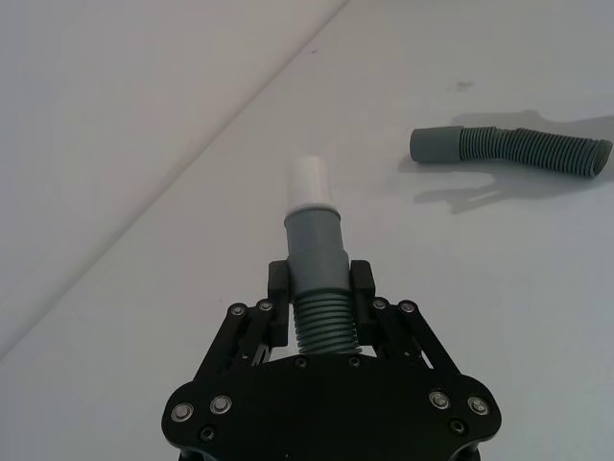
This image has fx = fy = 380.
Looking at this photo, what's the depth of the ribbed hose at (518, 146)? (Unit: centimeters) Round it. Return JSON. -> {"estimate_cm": 25}
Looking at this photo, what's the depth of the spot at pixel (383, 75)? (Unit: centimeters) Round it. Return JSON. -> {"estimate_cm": 38}
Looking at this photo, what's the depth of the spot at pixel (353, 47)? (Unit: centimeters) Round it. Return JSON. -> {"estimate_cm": 44}
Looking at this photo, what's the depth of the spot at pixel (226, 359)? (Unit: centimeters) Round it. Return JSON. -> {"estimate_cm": 13}
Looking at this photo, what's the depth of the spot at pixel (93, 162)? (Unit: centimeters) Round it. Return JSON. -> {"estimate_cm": 33}
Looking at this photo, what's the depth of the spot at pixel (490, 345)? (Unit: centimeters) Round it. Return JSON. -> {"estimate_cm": 19}
